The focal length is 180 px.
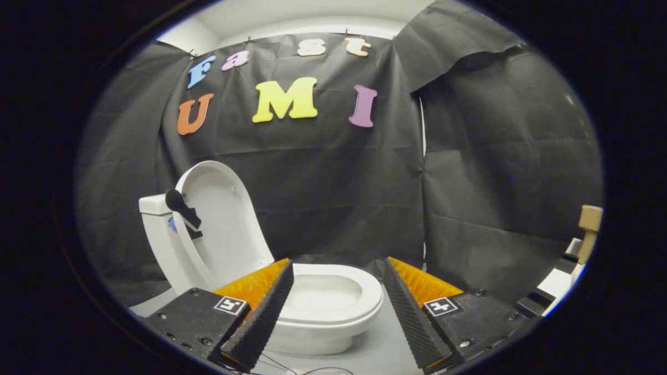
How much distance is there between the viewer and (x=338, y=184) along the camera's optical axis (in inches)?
42.42

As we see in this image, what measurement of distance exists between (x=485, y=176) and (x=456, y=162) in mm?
191

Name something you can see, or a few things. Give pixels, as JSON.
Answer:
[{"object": "grey floor", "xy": [381, 350]}, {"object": "tank", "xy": [154, 206]}]

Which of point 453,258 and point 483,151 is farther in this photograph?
point 453,258

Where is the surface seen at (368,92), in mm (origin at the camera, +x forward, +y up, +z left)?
(955, 685, -212)

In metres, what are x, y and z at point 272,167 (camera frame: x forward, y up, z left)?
(1.027, 0.142, 0.366)

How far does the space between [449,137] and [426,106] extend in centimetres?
29.2

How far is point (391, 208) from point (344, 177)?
37.2 centimetres

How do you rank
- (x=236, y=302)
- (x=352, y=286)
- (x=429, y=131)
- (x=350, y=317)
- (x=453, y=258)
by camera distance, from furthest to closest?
(x=429, y=131), (x=453, y=258), (x=352, y=286), (x=350, y=317), (x=236, y=302)

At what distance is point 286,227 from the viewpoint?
110.9cm

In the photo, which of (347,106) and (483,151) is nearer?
(483,151)

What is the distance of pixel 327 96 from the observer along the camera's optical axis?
0.952 metres

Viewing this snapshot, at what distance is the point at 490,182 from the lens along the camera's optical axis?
488 millimetres

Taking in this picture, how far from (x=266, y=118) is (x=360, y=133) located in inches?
23.04

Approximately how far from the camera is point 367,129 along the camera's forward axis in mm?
1016

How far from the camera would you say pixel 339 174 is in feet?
3.495

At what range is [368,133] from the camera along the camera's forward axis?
1.021m

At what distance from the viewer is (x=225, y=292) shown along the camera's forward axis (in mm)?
83
